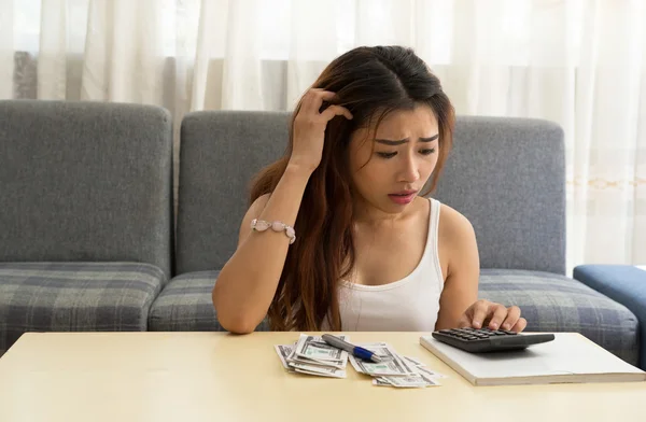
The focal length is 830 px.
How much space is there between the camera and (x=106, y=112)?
2.86 meters

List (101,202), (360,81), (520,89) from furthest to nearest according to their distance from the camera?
(520,89)
(101,202)
(360,81)

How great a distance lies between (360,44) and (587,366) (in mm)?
2208

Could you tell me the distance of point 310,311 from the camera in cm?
158

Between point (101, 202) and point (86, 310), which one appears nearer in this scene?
point (86, 310)

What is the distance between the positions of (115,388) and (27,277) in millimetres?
1479

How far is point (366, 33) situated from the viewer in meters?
3.21

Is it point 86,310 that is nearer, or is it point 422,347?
point 422,347

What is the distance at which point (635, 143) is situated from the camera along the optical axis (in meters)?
3.30

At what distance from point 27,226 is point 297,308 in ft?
4.87

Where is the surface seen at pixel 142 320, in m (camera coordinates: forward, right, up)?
(2.23, -0.49, -0.29)

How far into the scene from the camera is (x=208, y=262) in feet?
9.31

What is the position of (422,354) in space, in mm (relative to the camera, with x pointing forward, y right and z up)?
(1282, 155, -223)

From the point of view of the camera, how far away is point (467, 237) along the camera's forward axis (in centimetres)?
173

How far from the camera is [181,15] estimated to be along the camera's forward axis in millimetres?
3184

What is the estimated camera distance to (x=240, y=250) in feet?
4.87

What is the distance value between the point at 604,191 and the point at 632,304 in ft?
3.18

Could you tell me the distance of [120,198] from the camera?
2812 millimetres

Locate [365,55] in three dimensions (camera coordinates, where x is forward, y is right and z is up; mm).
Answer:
(1635, 84, 308)

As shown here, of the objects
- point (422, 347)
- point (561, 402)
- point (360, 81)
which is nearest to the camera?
point (561, 402)

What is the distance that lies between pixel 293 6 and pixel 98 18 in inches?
29.0

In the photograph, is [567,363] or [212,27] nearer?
[567,363]

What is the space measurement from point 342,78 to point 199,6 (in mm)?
1726
